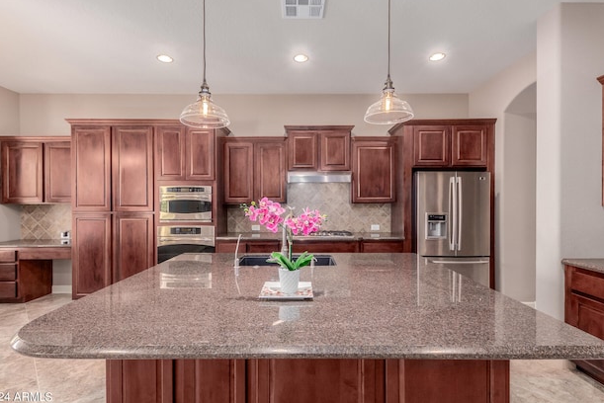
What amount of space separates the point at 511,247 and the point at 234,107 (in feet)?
13.6

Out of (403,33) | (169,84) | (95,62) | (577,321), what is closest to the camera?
(577,321)

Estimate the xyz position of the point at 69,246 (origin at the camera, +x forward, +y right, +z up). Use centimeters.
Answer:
(426, -304, -59)

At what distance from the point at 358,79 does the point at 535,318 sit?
3.59 metres

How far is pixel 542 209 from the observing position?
2.83 meters

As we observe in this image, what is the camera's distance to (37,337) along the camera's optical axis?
1076 millimetres

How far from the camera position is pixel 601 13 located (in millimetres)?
2655

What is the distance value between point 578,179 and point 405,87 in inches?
98.9

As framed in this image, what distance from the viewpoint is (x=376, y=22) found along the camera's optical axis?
291 cm

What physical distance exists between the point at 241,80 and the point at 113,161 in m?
1.95

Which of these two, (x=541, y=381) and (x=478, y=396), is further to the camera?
(x=541, y=381)

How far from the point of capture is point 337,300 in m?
1.51

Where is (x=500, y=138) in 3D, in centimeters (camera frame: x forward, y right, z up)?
(405, 244, 77)

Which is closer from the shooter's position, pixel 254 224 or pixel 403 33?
pixel 403 33

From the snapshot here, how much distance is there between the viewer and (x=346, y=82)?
14.2 ft

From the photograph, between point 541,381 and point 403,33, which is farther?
point 403,33

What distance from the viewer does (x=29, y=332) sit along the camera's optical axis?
43.9 inches

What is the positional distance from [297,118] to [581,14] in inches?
125

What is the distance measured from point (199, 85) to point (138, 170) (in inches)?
54.4

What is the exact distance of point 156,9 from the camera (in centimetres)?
270

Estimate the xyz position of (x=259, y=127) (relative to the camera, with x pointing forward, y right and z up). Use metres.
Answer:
(4.82, -0.62, 1.08)

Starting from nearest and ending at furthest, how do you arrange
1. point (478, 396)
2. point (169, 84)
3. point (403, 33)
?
point (478, 396), point (403, 33), point (169, 84)

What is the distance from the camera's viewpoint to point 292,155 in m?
4.43
